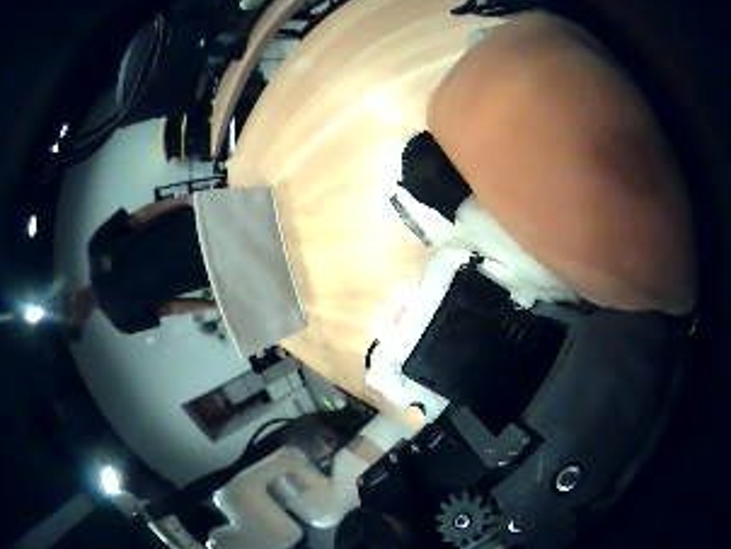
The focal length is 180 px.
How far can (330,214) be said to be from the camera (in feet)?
0.788

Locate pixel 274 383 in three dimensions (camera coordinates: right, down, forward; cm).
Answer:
(-164.1, 198.5, 274.6)

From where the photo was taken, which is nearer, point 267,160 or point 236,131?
point 267,160

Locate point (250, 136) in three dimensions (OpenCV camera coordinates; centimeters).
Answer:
(-30.9, -37.5, 35.5)

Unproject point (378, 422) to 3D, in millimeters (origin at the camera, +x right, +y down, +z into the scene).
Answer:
(29, 303, 305)

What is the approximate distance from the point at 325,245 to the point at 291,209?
0.367 ft

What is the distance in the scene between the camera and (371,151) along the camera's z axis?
0.557ft

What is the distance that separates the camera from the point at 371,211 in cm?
19.5

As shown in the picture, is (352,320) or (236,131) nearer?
(352,320)

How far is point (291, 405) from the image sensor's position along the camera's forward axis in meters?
2.886

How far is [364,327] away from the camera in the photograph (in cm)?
26.6

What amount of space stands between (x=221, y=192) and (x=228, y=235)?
0.084 metres

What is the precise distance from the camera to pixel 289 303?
35.9 cm

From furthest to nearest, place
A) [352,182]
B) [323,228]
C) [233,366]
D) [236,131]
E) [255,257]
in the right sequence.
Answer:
[233,366] → [236,131] → [255,257] → [323,228] → [352,182]

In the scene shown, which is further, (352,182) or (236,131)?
(236,131)

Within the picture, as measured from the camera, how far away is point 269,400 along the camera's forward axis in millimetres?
2628

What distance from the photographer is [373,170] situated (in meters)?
0.176

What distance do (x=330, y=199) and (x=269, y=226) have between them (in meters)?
0.172

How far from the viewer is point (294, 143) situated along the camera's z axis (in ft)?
0.815

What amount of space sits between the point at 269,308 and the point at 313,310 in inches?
3.47

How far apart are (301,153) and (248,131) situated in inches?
13.15

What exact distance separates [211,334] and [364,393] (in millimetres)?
2701

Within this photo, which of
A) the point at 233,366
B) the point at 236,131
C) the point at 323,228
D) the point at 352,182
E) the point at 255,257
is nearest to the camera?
the point at 352,182
